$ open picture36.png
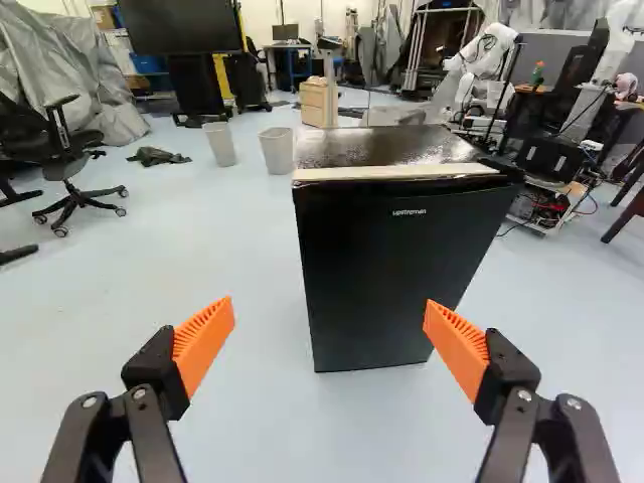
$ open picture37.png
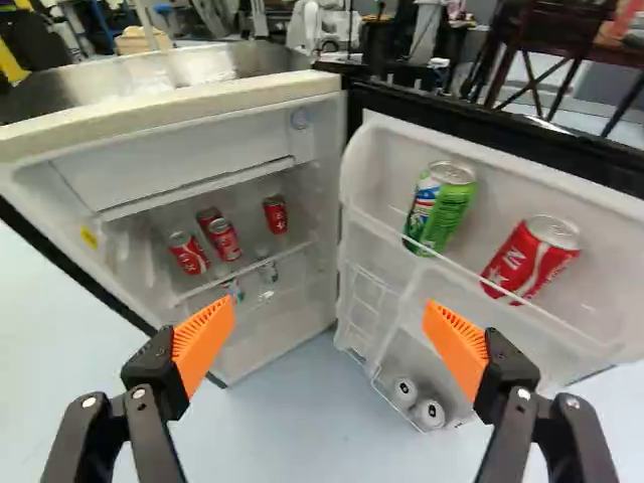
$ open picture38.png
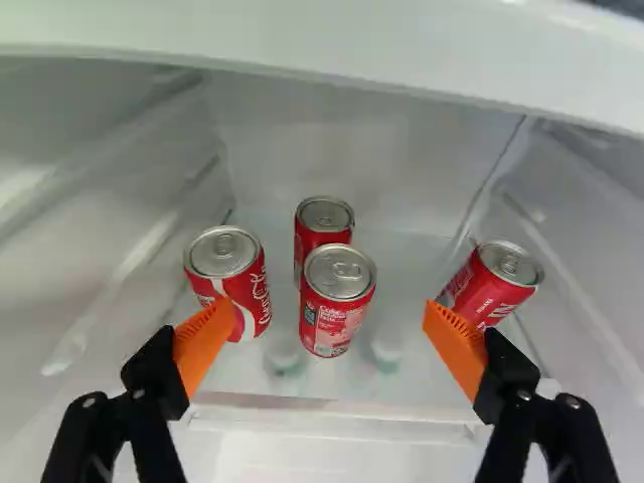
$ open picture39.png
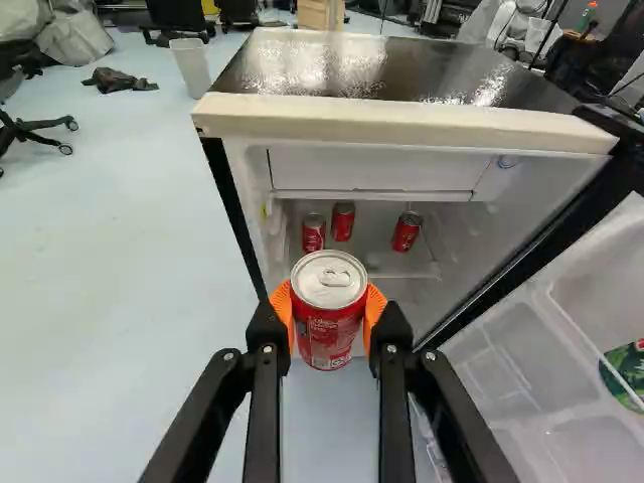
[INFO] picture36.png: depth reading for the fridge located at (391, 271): 0.6m
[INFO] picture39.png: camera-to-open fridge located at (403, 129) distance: 0.2m
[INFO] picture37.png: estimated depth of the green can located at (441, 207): 0.3m
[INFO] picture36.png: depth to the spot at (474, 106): 2.2m
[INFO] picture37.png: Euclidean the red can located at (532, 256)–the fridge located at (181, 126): 0.4m
